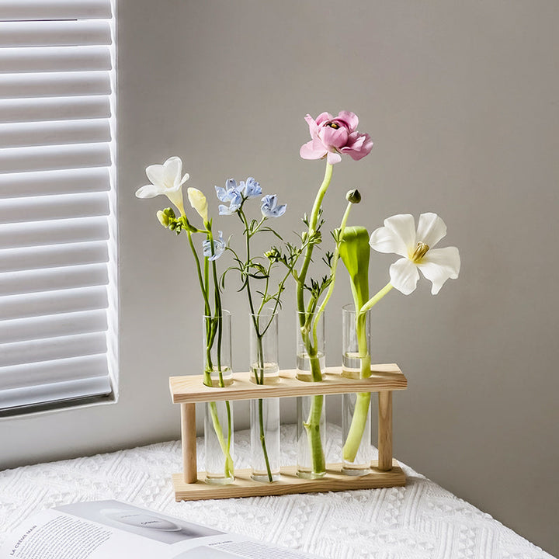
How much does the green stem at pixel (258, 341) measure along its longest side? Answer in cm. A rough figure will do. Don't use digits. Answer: thirty-one centimetres
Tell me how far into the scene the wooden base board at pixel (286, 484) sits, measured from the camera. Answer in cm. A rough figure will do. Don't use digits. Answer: one hundred thirty-two centimetres
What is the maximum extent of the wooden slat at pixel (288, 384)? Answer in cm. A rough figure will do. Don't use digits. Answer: twenty-six centimetres
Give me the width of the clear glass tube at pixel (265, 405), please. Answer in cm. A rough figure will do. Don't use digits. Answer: three centimetres
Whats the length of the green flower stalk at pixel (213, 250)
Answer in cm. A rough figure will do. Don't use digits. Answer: thirty-five centimetres
